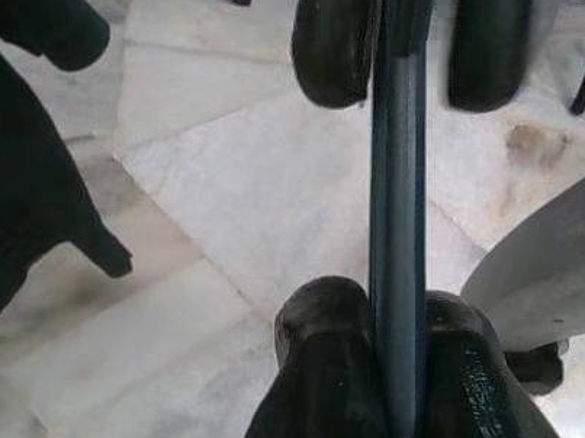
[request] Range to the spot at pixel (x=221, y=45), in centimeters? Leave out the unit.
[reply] 105.0
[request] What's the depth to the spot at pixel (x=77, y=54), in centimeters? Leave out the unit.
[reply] 43.6
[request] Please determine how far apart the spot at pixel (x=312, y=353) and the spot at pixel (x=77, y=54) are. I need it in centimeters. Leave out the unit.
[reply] 41.8
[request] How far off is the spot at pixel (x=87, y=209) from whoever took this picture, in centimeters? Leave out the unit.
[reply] 67.0
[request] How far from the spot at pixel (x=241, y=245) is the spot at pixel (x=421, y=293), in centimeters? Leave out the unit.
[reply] 82.6
